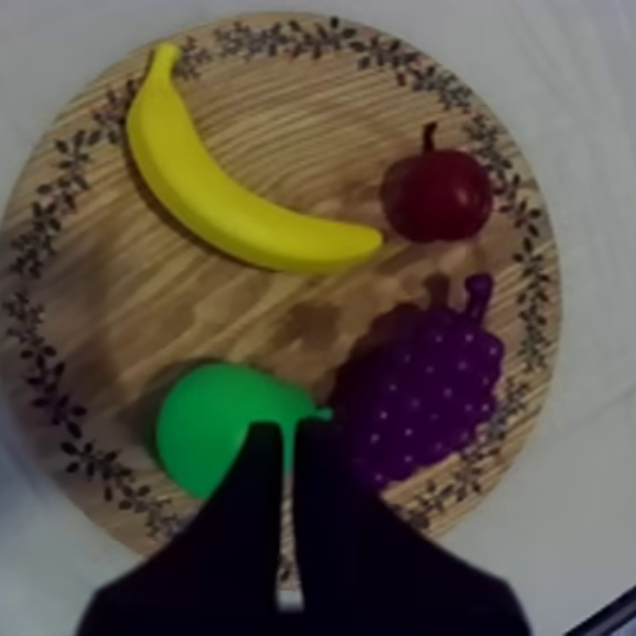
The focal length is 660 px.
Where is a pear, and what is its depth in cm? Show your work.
Pixel: (208, 428)
Opposite edges: (186, 491), (268, 375)
Apparent span = √((268 − 186)² + (491 − 375)²) = 142 px
Physical span ≈ 6.9 cm
Depth = focal length × physical span ÷ apparent span = 660 × 6.9 ÷ 142 = 32.1 cm
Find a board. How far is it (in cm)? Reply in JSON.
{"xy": [126, 295], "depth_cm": 34.1}
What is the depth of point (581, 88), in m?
0.41
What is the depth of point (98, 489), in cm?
33.3
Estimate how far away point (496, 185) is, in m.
0.38
